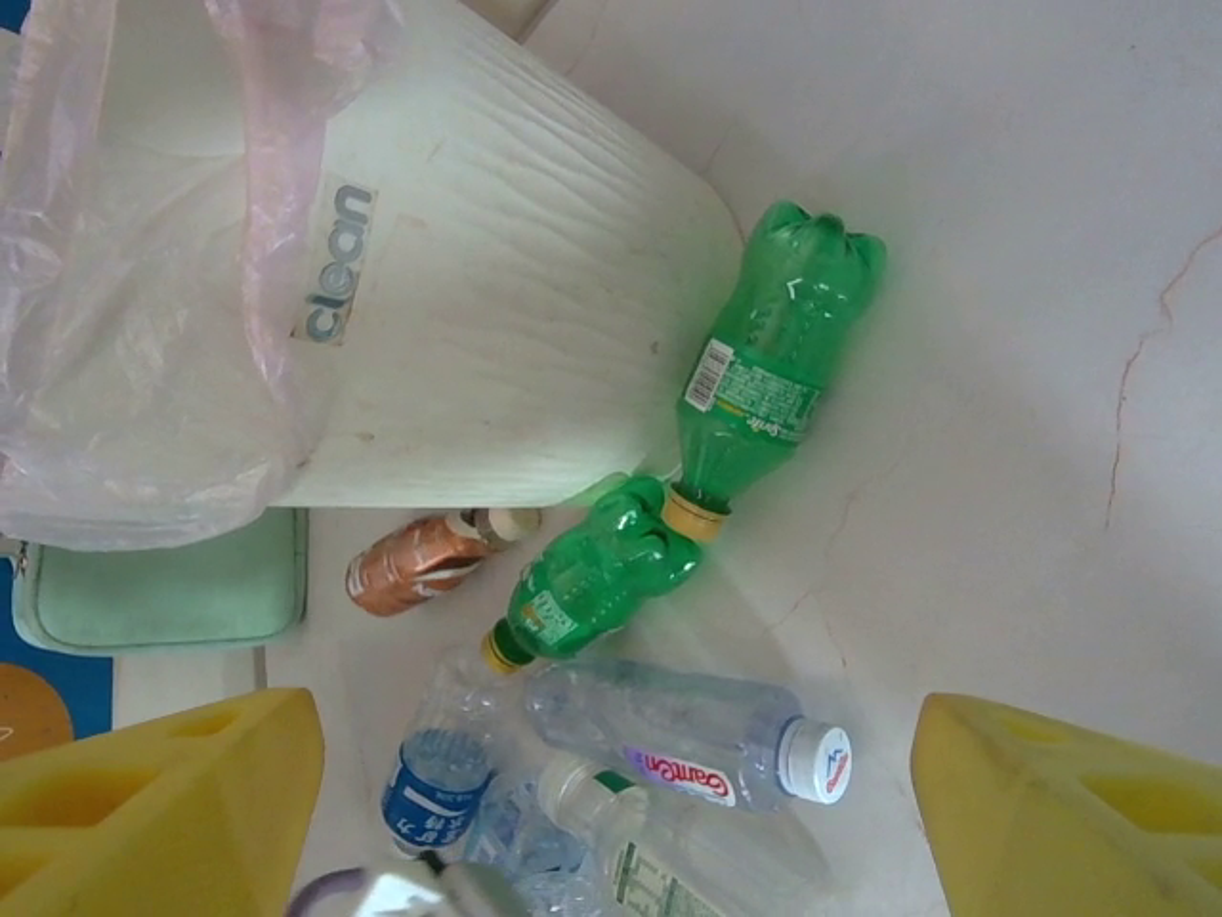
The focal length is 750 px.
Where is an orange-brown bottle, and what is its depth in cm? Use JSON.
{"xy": [413, 564], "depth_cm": 52.2}
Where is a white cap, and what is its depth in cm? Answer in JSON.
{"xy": [816, 753], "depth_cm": 30.7}
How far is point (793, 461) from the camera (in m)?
0.374
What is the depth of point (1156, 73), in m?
0.280
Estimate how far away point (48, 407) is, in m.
0.204
